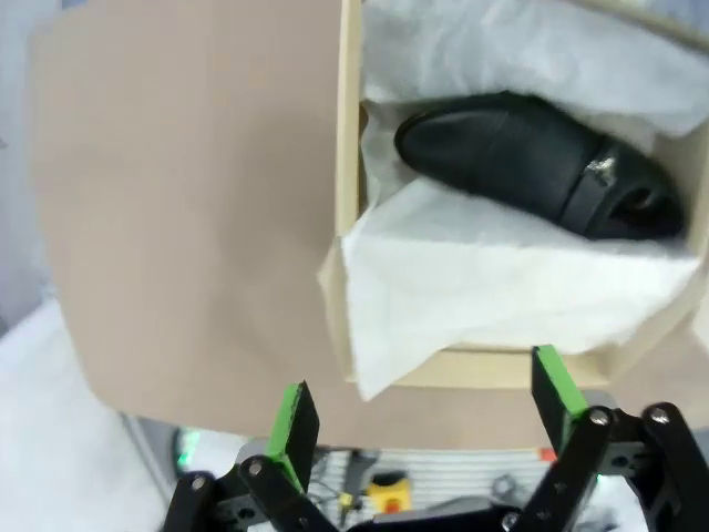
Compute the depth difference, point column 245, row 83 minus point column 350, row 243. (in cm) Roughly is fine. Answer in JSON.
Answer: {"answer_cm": 7}
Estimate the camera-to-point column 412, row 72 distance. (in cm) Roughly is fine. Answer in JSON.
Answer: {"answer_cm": 28}
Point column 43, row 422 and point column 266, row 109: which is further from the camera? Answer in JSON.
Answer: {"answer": "point column 43, row 422"}
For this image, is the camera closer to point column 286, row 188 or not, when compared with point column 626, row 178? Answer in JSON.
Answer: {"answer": false}
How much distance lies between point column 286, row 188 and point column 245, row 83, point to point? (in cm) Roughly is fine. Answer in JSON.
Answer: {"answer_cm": 12}
